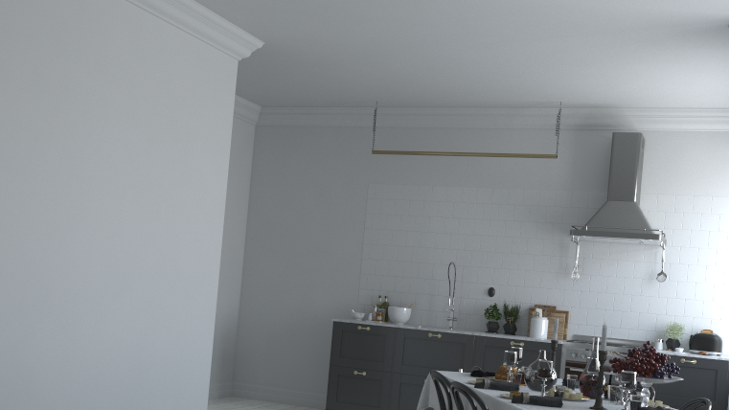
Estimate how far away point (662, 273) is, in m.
8.139
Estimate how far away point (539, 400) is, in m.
4.242
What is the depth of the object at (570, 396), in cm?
471.1
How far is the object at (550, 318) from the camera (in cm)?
859.1
